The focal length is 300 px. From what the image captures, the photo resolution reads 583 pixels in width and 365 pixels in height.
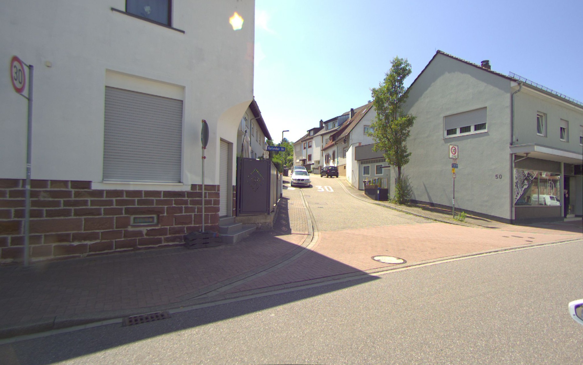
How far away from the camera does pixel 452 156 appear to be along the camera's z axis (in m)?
14.1

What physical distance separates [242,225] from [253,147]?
24.5 metres

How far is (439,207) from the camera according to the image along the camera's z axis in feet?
55.0

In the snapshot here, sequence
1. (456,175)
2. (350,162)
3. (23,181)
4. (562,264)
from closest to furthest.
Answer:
(23,181), (562,264), (456,175), (350,162)

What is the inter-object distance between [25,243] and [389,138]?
17.7 meters

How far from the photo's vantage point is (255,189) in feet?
32.3

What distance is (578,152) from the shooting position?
16.8m

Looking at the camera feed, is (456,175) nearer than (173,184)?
No

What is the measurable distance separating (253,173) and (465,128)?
13.3 meters

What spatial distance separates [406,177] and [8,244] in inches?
755

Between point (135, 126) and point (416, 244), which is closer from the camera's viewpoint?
point (135, 126)

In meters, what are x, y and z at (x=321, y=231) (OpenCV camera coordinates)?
(0.92, 1.48, 10.01)

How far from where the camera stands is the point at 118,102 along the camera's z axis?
22.2 ft

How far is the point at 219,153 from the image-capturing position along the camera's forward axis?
8634 millimetres

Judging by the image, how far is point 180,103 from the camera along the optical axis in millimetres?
7481

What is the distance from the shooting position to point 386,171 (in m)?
24.1

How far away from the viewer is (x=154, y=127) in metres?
7.23

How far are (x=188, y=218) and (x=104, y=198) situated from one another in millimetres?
1849

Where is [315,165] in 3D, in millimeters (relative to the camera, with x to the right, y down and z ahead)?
(4642, -4089, 65178)

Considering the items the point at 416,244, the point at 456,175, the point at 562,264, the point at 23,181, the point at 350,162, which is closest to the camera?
the point at 23,181

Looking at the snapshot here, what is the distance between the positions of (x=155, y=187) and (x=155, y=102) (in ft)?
6.50

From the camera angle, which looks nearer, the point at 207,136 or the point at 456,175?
the point at 207,136

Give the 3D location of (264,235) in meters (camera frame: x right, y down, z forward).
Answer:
(-0.83, 1.40, 8.59)
